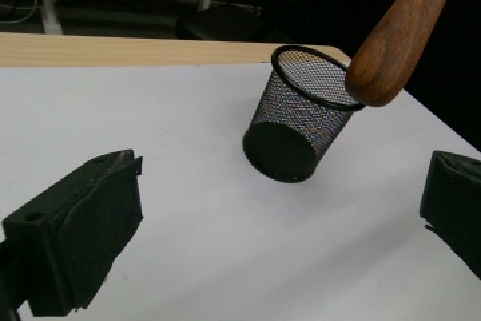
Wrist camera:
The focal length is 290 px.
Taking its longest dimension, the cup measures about 13 centimeters.
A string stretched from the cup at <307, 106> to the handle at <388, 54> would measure 8 centimeters.
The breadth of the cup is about 7 centimeters.
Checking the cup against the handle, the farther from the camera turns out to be the cup.
